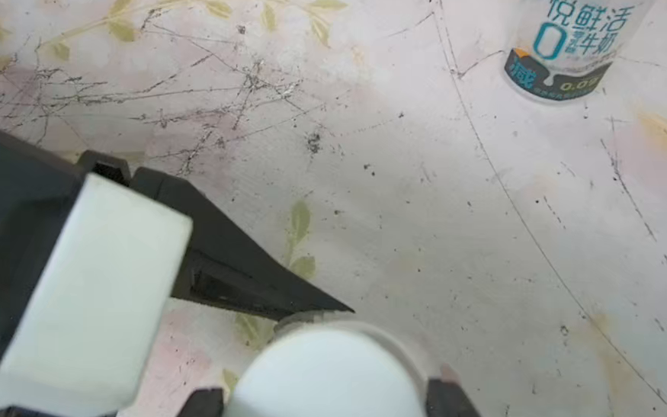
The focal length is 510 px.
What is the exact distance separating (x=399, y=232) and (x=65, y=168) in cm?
26.0

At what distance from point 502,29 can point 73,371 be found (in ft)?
1.182

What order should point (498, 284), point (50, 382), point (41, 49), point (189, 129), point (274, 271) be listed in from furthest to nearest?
point (41, 49) → point (189, 129) → point (498, 284) → point (274, 271) → point (50, 382)

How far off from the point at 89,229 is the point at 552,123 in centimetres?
32.3

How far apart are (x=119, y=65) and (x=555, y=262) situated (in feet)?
1.085

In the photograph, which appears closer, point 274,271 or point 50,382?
point 50,382

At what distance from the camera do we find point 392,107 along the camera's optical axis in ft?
1.158

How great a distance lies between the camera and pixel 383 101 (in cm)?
35.5

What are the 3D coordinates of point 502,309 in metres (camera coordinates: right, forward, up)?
(0.096, 0.309, -0.051)

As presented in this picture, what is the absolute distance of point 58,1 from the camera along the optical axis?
0.405 metres

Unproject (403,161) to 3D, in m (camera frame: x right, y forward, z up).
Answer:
(0.046, 0.341, 0.031)

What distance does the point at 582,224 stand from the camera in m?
0.320

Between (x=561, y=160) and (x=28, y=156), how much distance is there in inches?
12.62

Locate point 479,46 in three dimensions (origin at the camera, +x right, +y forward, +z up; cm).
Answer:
(10.5, 36.3, 11.1)

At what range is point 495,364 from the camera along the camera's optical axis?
301 millimetres

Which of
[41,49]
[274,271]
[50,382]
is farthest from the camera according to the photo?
[41,49]

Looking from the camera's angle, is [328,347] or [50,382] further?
[328,347]

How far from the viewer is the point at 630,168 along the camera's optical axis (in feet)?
1.077

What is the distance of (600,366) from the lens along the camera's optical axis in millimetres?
297

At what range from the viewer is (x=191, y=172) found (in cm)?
34.8

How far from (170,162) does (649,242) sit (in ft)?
1.001

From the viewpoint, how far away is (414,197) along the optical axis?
333 mm

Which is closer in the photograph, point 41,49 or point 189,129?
point 189,129
